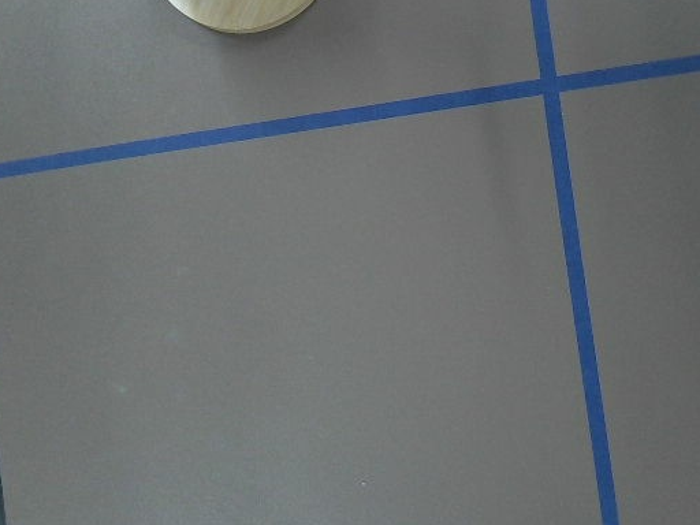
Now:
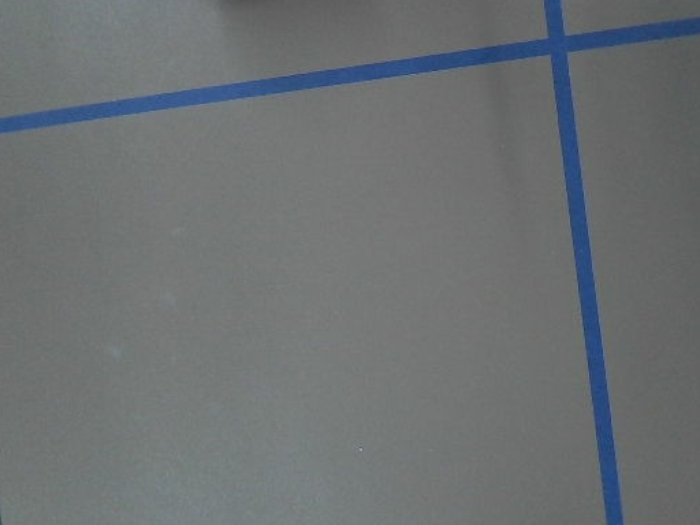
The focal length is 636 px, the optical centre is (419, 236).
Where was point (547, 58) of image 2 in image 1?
[540, 98]
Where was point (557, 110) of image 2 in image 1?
[550, 148]
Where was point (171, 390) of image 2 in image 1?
[177, 427]
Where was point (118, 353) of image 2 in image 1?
[124, 391]
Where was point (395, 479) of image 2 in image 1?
[398, 512]
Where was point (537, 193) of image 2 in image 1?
[533, 229]
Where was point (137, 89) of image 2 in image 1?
[141, 133]
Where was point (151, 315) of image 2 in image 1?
[156, 353]
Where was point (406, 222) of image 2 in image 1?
[405, 259]
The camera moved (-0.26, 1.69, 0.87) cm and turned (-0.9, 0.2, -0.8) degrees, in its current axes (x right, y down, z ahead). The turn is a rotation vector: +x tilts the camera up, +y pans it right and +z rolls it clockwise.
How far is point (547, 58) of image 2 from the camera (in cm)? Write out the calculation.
Same point in image 1: (540, 98)
Lens distortion: small
Without the rotation = (540, 98) rotated by (0.9, -0.2, 0.8) degrees = (540, 89)
Disparity in y = 89 − 58 = 31 px
Pixels from centre = 89 − 236 = -147 px
Depth = (focal length × move down − pixels from centre × move ahead) ÷ disparity = (636 × 1.69 − (-147) × 0.87) ÷ 31 = (1074.84 − (-127.89)) ÷ 31 = 1202.73 ÷ 31 = 38.8 cm
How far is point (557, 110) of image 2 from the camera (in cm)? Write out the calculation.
Same point in image 1: (550, 148)
Lens distortion: small
Without the rotation = (550, 148) rotated by (0.9, -0.2, 0.8) degrees = (549, 140)
Disparity in y = 140 − 110 = 30 px
Pixels from centre = 140 − 236 = -96 px
Depth = (focal length × move down − pixels from centre × move ahead) ÷ disparity = (636 × 1.69 − (-96) × 0.87) ÷ 30 = (1074.84 − (-83.52)) ÷ 30 = 1158.36 ÷ 30 = 38.6 cm
